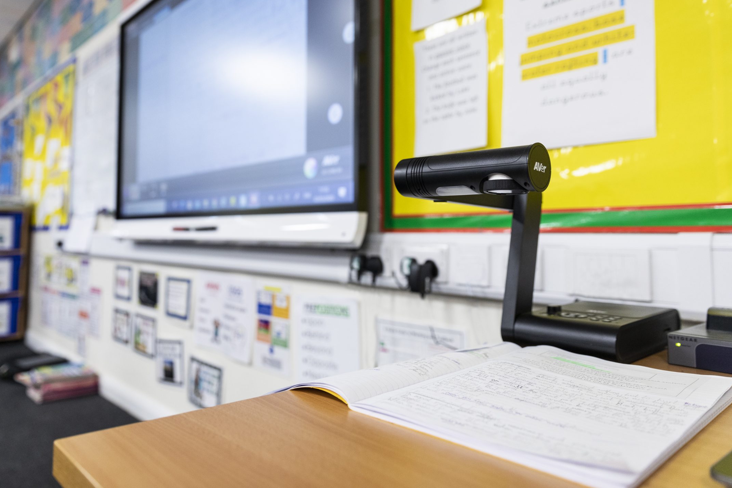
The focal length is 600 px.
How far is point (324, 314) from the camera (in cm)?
151.6
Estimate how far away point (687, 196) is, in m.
0.927
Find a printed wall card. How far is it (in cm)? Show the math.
Position in the image: (452, 90)
Endpoints: (443, 152), (461, 27)
Size in pixels = √((461 − 443)² + (152 − 27)²) = 126 px
Actual size ≈ 26.2 cm
Distance = focal length × actual size ÷ size in pixels = 600 × 26.2 ÷ 126 = 124.8 cm
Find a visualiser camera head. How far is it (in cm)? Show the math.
Position in the image: (475, 172)
Endpoints: (396, 179), (548, 167)
Size in pixels = √((548 − 396)² + (179 − 167)²) = 152 px
Actual size ≈ 19.3 cm
Distance = focal length × actual size ÷ size in pixels = 600 × 19.3 ÷ 152 = 76.2 cm
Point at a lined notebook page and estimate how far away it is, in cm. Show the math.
Position in the image: (403, 373)
Endpoints: (277, 391), (519, 347)
Size in pixels = √((519 − 277)² + (391 − 347)²) = 246 px
Actual size ≈ 28.8 cm
Distance = focal length × actual size ÷ size in pixels = 600 × 28.8 ÷ 246 = 70.2 cm
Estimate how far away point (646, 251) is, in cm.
95.0
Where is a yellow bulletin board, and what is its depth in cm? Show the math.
Position in the image: (49, 148)
Endpoints: (44, 228), (62, 66)
Size in pixels = √((62 − 44)² + (228 − 66)²) = 163 px
Actual size ≈ 101.5 cm
Distance = focal length × actual size ÷ size in pixels = 600 × 101.5 ÷ 163 = 373.6 cm
